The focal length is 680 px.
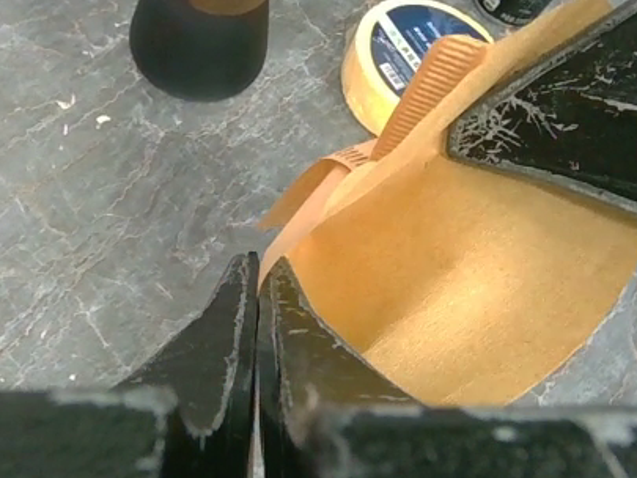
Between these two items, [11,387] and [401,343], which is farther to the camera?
[11,387]

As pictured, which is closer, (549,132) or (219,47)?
(549,132)

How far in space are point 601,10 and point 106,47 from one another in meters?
0.337

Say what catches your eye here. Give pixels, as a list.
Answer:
- tape roll (409, 52)

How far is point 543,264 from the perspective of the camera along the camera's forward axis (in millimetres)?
181

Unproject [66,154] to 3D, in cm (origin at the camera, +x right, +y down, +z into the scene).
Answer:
(-14.9, -5.0, 38.9)

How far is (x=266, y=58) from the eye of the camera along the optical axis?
458 millimetres

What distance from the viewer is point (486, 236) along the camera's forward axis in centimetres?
18.4

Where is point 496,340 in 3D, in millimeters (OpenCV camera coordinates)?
(44, 25, 177)

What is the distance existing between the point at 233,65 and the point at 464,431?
39.8 centimetres

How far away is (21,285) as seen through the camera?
1.157ft

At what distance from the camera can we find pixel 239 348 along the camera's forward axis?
9.2cm

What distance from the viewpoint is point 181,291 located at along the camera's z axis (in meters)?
0.378

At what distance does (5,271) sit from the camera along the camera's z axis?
35.3cm

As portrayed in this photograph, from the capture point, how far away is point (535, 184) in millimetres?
185

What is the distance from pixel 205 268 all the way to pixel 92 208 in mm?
73

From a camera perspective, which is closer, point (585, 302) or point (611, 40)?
point (611, 40)

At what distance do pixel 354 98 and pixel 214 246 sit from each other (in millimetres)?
139
